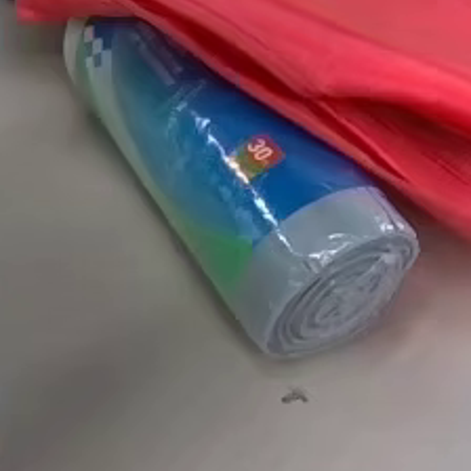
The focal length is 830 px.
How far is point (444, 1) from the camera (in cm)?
31.7
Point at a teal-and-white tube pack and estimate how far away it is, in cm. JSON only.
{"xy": [230, 186], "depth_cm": 23.5}
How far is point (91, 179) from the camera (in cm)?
28.4
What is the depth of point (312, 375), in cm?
24.8
